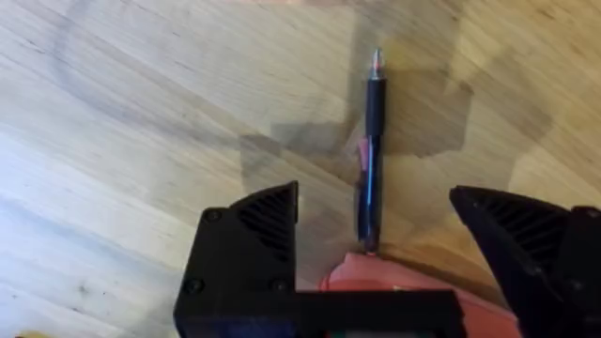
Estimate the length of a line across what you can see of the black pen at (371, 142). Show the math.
True span ≈ 14.2 cm
Edges: (368, 253), (375, 52)
Span in pixels = √((375 − 368)² + (253 − 52)²) = 201 px
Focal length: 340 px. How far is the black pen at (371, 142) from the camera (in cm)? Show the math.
Depth = focal length × true span ÷ span in pixels = 340 × 14.2 ÷ 201 = 24.0 cm
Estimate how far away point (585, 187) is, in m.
0.24
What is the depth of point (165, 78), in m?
0.21
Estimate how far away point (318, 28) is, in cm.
19.8
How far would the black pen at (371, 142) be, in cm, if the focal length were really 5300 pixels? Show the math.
Depth = focal length × true span ÷ span in pixels = 5300 × 14.2 ÷ 201 = 374.4 cm
